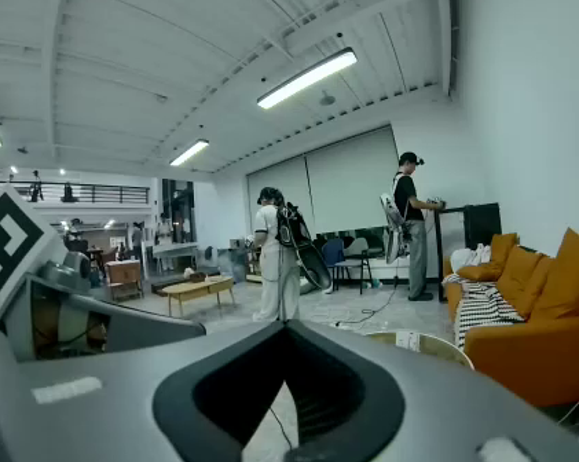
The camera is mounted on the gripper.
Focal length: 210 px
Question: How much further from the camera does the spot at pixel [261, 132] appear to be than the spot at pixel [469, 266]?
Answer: 1.95 m

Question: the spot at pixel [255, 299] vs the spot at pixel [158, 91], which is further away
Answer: the spot at pixel [255, 299]

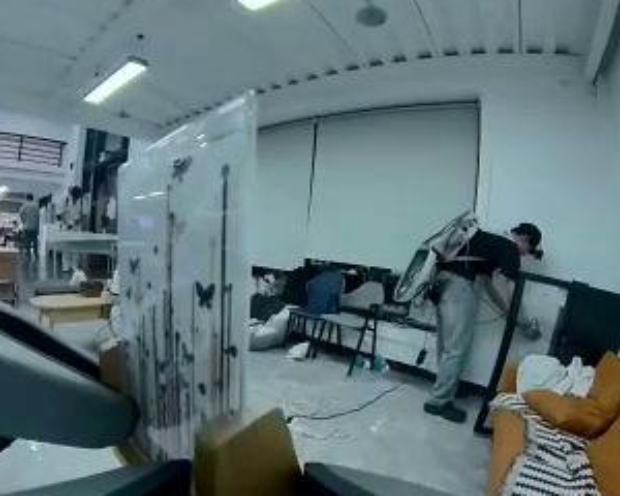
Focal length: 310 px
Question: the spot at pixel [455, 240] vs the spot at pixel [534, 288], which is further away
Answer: the spot at pixel [455, 240]

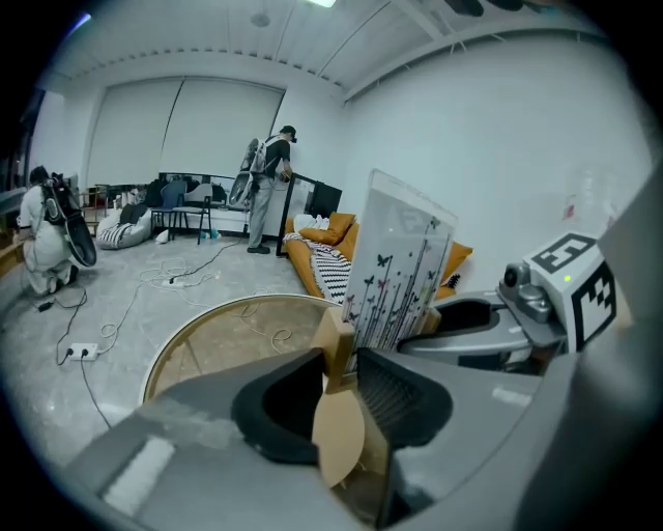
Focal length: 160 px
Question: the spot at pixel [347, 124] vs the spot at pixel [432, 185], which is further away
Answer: the spot at pixel [347, 124]

